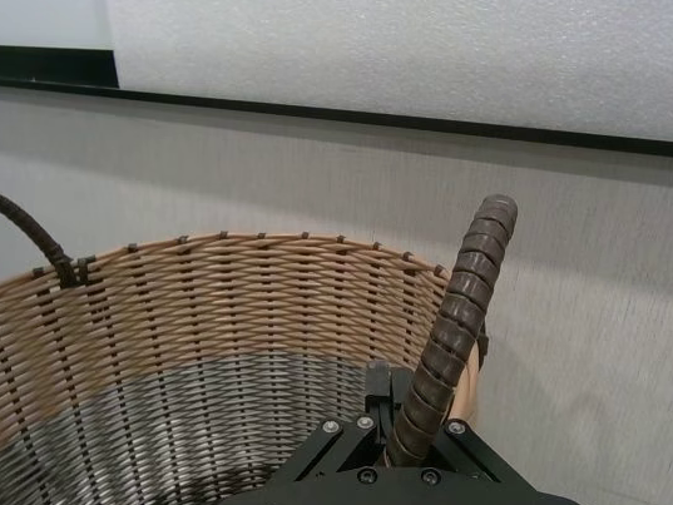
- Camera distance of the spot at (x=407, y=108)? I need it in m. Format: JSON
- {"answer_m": 0.451}
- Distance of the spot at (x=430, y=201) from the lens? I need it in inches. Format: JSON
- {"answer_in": 19.3}
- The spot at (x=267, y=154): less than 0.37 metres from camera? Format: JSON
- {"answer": false}
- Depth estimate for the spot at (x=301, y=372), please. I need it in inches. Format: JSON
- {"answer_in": 19.2}
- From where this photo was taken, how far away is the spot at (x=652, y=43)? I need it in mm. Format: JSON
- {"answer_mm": 340}
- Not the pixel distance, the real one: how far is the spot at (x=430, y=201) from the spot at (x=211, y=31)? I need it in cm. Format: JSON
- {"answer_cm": 29.8}
